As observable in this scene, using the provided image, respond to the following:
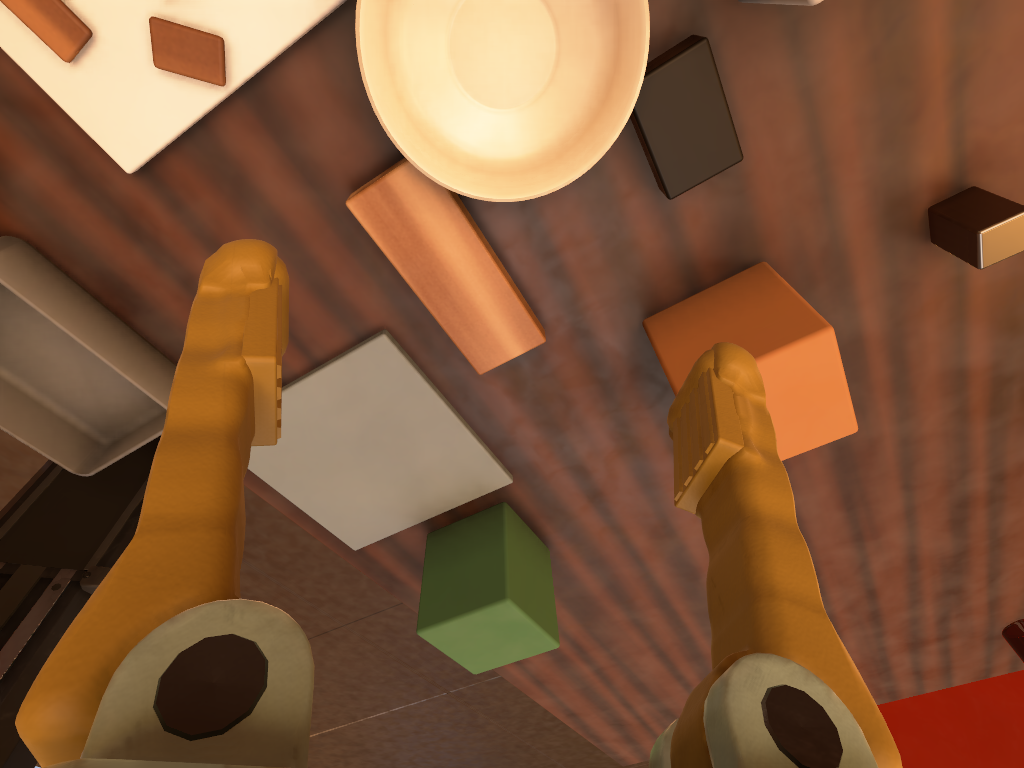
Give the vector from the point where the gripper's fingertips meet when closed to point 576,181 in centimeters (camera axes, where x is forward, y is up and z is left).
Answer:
(14.7, 9.8, -3.8)

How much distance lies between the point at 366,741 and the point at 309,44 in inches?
126.04

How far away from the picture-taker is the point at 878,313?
0.339m

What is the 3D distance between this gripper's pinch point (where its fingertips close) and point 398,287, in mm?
198

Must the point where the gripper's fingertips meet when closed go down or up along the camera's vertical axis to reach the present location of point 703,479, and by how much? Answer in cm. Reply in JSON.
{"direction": "down", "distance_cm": 3.1}

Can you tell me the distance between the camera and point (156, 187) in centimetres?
27.7

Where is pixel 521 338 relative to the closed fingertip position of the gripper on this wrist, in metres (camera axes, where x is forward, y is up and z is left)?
(0.188, 0.017, -0.009)

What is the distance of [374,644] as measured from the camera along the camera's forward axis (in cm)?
210.3

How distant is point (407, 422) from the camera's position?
369mm

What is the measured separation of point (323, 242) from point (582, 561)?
0.355 metres

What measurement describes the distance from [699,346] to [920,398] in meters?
0.220

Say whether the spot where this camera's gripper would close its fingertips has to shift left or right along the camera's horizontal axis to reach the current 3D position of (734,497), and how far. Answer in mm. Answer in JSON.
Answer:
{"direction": "right", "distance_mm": 46}

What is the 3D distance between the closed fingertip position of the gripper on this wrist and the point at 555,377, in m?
0.228

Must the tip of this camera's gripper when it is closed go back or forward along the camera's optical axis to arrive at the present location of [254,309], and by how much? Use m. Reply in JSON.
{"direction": "back", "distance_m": 0.034}

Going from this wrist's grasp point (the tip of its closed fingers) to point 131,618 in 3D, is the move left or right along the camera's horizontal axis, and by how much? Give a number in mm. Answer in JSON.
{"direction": "left", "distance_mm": 36}

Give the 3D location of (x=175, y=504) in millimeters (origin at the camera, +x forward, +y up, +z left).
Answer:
(66, -15, 42)

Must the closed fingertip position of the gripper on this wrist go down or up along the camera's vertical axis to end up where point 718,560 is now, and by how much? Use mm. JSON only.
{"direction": "down", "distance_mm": 43}

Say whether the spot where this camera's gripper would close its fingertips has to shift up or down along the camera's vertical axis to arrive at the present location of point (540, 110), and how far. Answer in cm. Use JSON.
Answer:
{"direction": "up", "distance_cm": 12.1}

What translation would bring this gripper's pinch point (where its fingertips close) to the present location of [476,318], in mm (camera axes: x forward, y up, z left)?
(178, 28, 18)

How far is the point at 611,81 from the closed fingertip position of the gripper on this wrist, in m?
0.169
